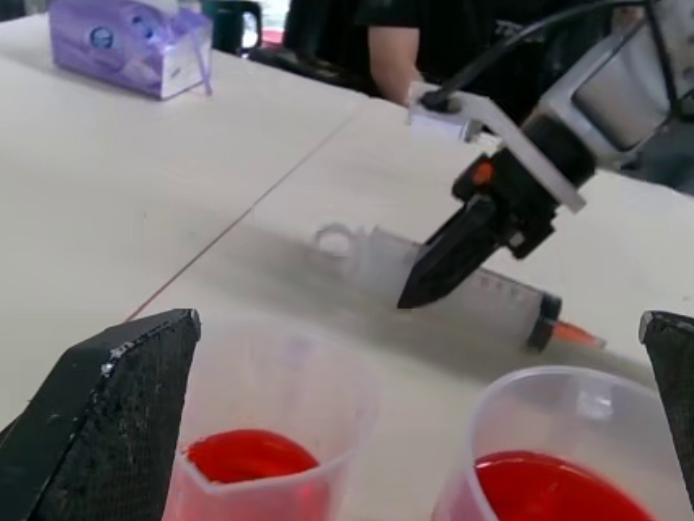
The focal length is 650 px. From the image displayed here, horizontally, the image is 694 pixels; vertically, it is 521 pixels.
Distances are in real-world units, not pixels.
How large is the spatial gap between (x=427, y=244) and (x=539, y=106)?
0.099 meters

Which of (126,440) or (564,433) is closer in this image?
(126,440)

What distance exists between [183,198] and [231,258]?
0.268 feet

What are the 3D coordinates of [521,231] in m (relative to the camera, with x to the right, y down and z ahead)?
(0.100, -0.017, 0.369)

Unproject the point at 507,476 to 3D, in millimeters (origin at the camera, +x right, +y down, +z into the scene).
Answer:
(57, 78, 228)

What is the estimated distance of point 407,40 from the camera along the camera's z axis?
105.5cm

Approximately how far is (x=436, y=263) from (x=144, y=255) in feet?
0.589

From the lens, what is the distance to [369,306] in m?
0.396

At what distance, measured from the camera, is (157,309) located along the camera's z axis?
361 mm

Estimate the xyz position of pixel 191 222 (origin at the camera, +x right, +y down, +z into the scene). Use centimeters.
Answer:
(-10.5, -2.5, 44.3)

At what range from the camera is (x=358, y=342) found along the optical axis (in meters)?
0.365

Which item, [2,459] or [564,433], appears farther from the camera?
[564,433]

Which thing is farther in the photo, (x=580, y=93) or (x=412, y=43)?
(x=412, y=43)

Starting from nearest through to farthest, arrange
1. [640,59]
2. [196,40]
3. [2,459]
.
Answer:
[2,459], [640,59], [196,40]

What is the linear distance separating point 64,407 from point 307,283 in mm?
340

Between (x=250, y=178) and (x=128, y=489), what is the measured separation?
1.485ft

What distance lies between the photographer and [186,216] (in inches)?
17.65

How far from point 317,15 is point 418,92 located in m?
0.924

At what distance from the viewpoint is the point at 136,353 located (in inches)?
3.08

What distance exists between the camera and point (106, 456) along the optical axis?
0.068 metres

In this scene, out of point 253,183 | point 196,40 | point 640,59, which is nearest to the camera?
point 640,59

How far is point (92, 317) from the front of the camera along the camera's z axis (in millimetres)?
346

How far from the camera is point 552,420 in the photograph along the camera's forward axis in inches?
9.06
